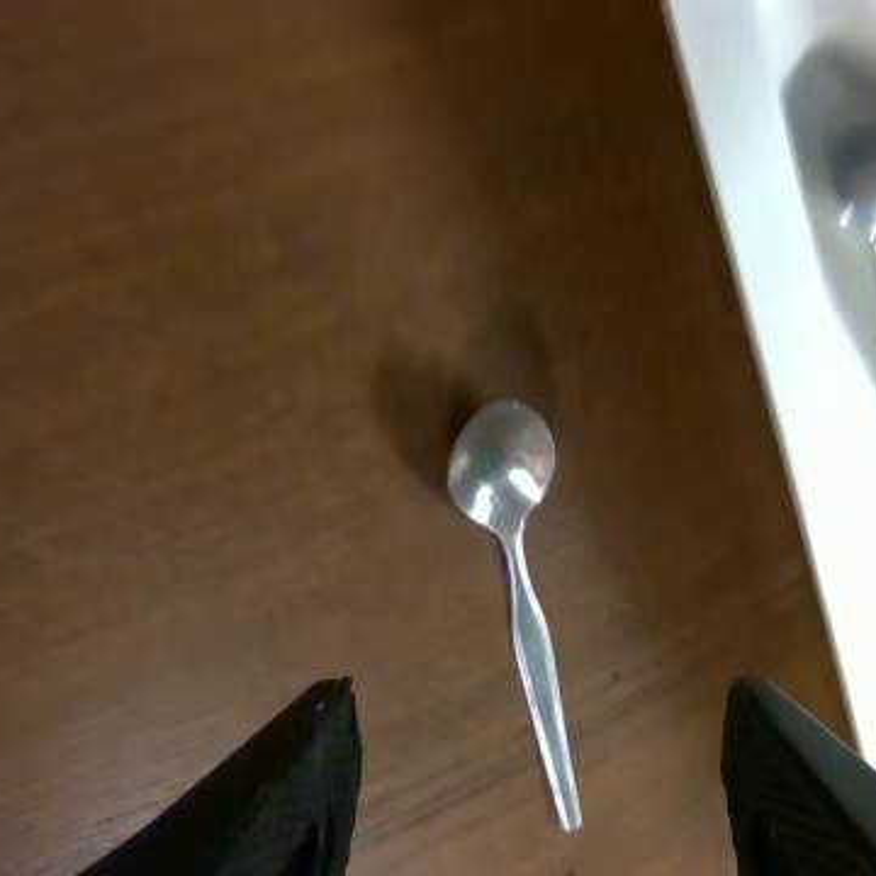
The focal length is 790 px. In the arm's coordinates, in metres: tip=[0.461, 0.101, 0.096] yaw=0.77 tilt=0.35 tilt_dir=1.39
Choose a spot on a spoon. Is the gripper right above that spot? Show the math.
Spoon: pixel (504, 448)
Where the gripper would land: (420, 470)
Error right in the image ≈ 0.020 m
Error up in the image ≈ 0.005 m
Image right, in the arm's axes = (cos(yaw), sin(yaw)) = (cos(0.77), sin(0.77)) = (0.718, 0.696)
Image up, in the arm's axes = (-sin(yaw), cos(yaw)) = (-0.696, 0.718)
Move = error right * image right + error up * image up = 0.020 * (0.718, 0.696) + 0.005 * (-0.696, 0.718) = (0.011, 0.018) m
New position = tip + move = (0.461, 0.101) + (0.011, 0.018) = (0.472, 0.119) m
Distance to move = sqrt(0.011^2 + 0.018^2) = 0.021 m
Lined up (within 0.02 m)? 0.021 >= 0.02, so no
